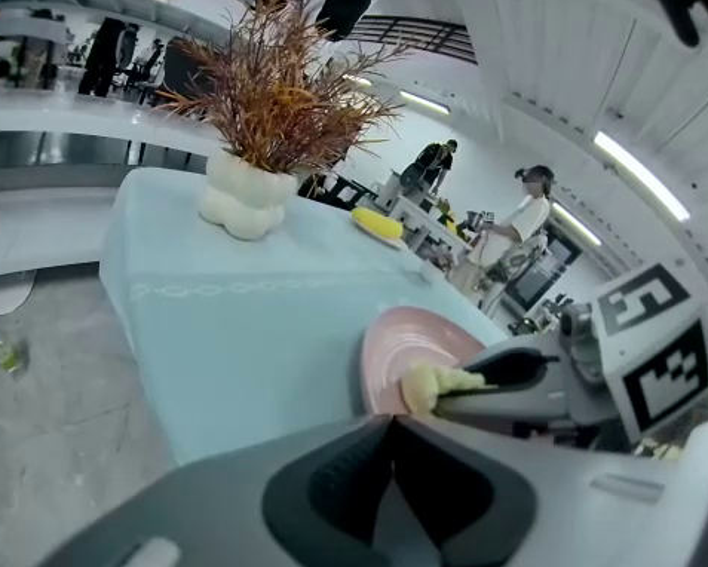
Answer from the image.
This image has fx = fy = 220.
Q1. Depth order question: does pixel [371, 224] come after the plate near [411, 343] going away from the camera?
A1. yes

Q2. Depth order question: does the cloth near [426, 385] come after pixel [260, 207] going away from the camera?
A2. no

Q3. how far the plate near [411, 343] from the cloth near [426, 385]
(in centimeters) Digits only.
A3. 8.5

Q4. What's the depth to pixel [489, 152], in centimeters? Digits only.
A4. 353.1

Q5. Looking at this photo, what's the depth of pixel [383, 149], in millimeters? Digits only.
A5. 4520

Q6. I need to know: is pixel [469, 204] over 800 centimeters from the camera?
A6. no

